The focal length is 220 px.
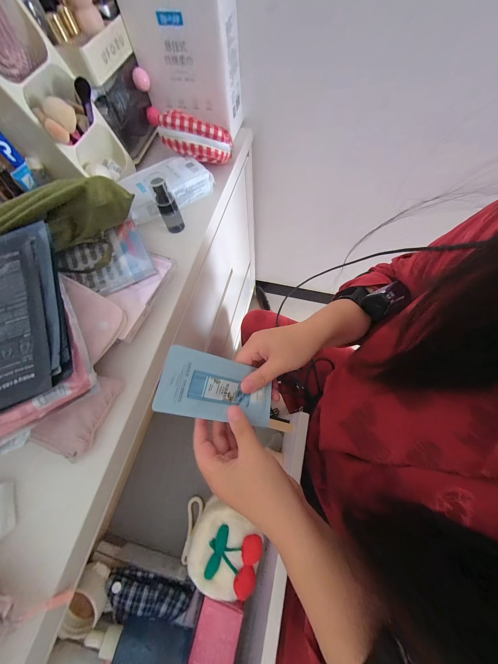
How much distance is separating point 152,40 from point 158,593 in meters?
0.935

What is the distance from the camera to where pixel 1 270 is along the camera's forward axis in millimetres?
259

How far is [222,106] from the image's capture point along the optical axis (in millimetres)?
476

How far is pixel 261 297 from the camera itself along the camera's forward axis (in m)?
1.076

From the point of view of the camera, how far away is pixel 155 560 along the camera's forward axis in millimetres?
361

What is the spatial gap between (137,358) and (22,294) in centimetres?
14.8

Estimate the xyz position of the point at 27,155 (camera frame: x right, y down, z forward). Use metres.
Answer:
(-0.382, -0.304, 0.377)

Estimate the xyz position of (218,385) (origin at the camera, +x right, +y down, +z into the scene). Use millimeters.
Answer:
(-35, 61, 253)

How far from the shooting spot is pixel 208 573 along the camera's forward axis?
12.78 inches

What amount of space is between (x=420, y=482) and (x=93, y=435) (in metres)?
0.365

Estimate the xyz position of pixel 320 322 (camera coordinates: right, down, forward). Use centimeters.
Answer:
(9.3, -1.2, 28.5)

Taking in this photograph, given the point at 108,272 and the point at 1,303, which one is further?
the point at 108,272

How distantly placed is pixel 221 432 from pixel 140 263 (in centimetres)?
27.9

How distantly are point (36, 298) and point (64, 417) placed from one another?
14.5cm

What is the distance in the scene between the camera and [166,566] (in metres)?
0.354

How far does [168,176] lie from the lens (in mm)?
418

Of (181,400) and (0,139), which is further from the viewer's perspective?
(0,139)

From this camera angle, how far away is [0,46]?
11.65 inches

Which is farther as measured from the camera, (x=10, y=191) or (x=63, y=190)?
(x=10, y=191)

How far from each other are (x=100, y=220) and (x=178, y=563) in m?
0.573

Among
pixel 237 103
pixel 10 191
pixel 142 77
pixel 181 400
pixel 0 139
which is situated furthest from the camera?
pixel 237 103

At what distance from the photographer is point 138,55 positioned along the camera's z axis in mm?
424

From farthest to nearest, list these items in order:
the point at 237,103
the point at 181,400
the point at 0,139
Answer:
the point at 237,103 → the point at 0,139 → the point at 181,400
